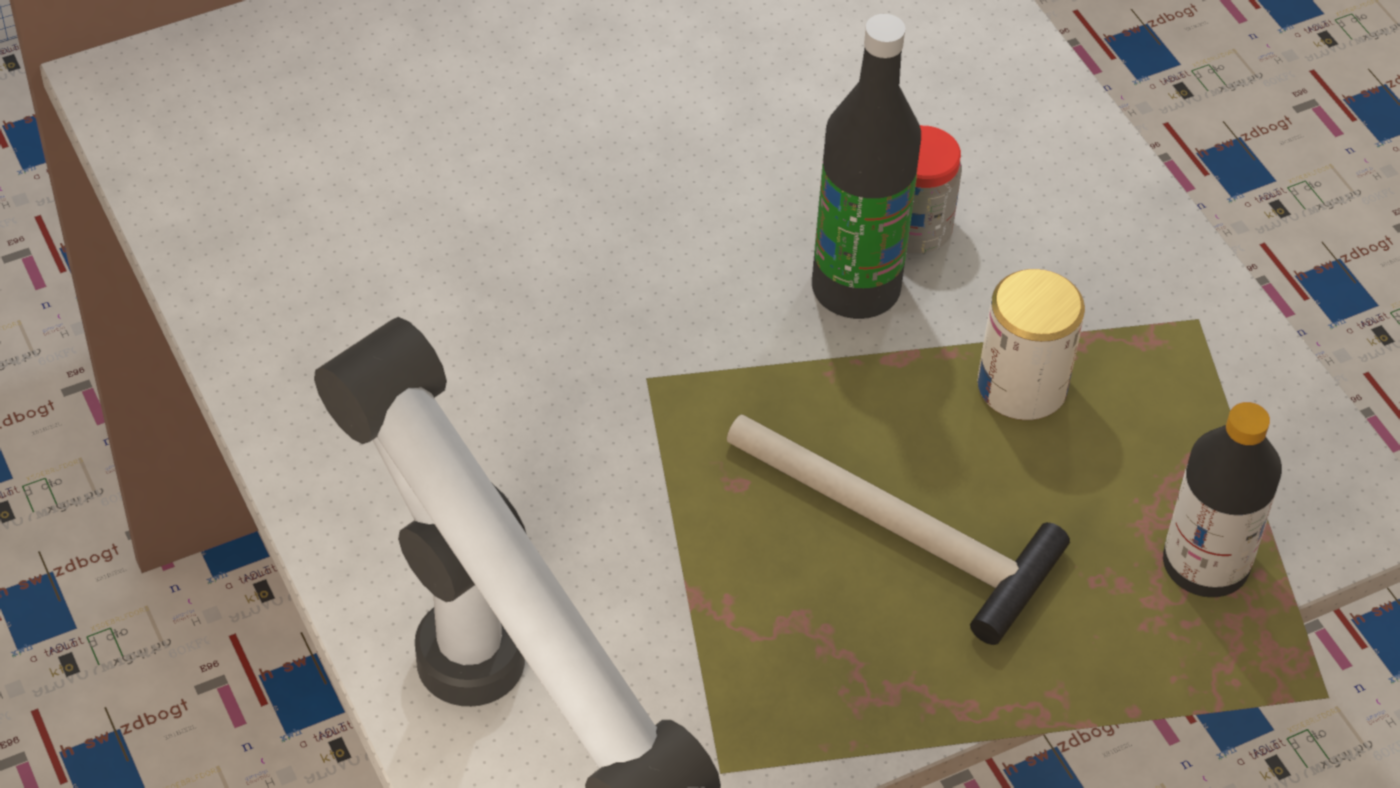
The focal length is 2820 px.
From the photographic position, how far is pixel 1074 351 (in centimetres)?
224.3

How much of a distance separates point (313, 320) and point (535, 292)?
18.5 centimetres

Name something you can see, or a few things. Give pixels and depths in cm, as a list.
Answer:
- hammer (918, 527): 219.3 cm
- bottle (867, 184): 222.0 cm

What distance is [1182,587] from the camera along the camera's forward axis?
2192mm

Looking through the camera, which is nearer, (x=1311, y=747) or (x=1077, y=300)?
(x=1077, y=300)

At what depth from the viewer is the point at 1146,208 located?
2436mm

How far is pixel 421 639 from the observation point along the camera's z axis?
2.10 meters

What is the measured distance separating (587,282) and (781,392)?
19.7 cm

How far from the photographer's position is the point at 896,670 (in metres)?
2.14

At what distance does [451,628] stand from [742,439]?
1.036 ft

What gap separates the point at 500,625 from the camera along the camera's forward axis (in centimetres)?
209.1

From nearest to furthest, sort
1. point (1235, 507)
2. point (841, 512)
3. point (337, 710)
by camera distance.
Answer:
1. point (1235, 507)
2. point (841, 512)
3. point (337, 710)

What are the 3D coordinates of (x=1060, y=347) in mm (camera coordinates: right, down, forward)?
(283, -37, 2217)

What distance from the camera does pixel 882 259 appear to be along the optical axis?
2.29m

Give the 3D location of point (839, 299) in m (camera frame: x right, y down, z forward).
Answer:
(0.115, -0.078, 2.337)

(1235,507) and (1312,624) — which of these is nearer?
(1235,507)

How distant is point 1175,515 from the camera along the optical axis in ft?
7.09

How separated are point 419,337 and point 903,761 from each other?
19.15 inches
